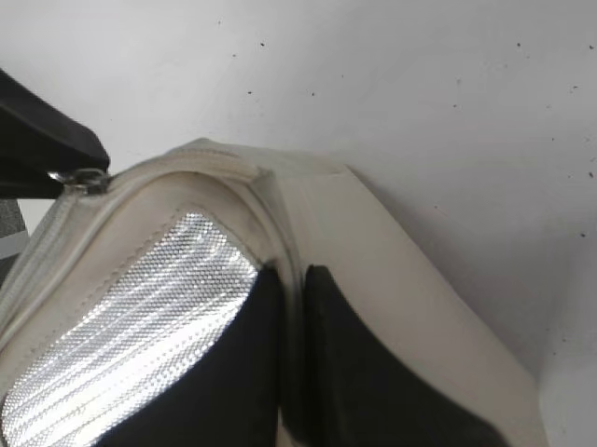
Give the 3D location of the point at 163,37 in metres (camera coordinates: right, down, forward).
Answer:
(-0.085, -0.105, 0.285)

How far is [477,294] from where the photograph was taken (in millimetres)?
234

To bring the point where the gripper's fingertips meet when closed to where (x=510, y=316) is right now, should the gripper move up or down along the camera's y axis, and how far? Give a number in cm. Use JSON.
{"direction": "down", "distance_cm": 2.9}

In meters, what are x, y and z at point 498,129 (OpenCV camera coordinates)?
(0.097, -0.038, 0.226)

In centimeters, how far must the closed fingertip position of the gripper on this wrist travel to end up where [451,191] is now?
14.2

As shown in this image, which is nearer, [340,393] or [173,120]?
[340,393]

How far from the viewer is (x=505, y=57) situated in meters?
0.223

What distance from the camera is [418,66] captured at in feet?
0.776

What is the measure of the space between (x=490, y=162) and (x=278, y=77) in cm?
12.3

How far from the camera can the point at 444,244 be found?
0.781 ft

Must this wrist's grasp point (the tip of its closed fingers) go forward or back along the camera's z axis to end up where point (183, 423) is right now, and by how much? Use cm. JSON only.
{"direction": "back", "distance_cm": 6.2}

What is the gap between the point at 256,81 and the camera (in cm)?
26.7

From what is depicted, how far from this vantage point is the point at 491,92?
0.226m

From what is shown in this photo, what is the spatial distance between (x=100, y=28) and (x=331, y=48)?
0.158 metres

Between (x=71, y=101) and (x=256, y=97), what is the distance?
0.137 meters

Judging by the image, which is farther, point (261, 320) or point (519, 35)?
point (519, 35)

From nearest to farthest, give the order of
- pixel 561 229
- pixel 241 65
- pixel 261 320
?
pixel 261 320 < pixel 561 229 < pixel 241 65

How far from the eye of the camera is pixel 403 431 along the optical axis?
56mm

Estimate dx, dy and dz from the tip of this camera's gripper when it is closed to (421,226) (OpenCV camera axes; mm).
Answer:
(65, -15, 120)

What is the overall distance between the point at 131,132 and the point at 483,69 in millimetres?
212

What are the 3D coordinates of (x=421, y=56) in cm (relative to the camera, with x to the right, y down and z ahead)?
(6.2, -7.7, 23.6)

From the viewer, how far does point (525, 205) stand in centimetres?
22.4

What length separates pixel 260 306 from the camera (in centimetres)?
9.4

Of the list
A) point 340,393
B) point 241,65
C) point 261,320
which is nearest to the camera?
point 340,393

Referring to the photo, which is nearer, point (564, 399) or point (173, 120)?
point (564, 399)

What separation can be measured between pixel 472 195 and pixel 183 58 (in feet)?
0.611

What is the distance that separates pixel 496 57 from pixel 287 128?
11.3 cm
